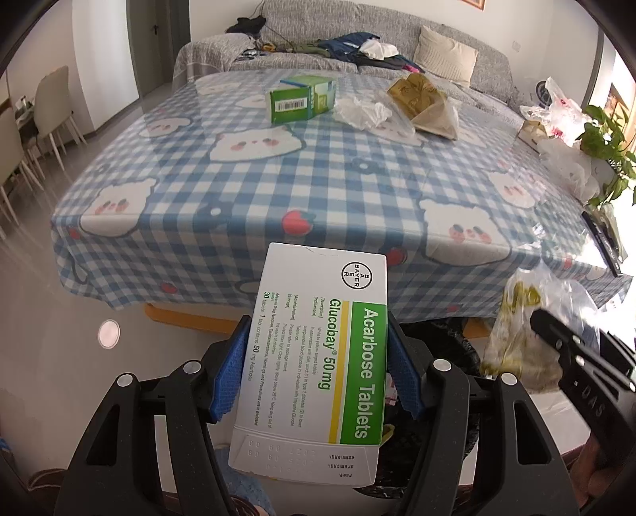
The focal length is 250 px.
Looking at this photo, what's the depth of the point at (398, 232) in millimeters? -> 179
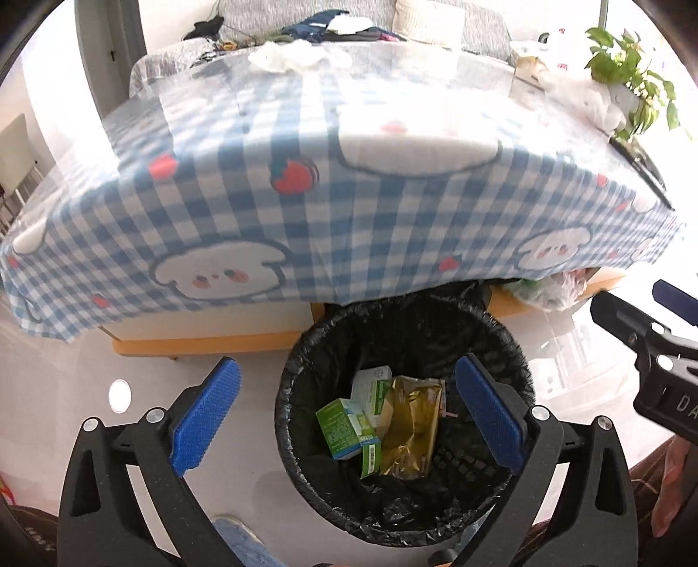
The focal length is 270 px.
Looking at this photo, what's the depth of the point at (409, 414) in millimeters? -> 368
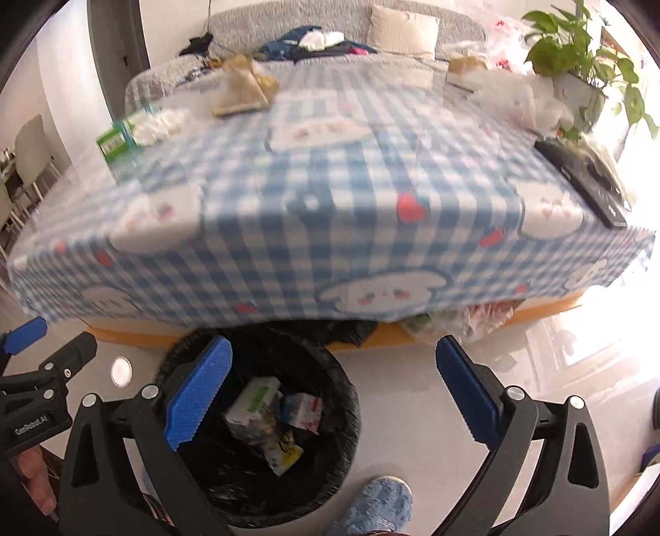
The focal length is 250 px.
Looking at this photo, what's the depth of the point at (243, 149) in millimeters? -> 205
